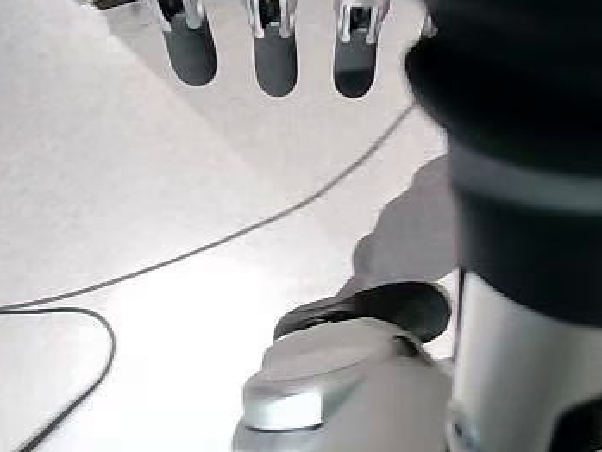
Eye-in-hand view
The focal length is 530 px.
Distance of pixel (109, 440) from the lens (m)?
Roughly 0.598 m.

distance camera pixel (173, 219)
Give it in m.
Roughly 0.594 m.

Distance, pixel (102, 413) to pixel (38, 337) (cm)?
Roughly 11.2 cm.

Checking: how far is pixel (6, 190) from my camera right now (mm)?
Roughly 611 mm.

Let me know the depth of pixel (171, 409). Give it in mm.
Roughly 593 mm.

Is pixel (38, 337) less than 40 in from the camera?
Yes.

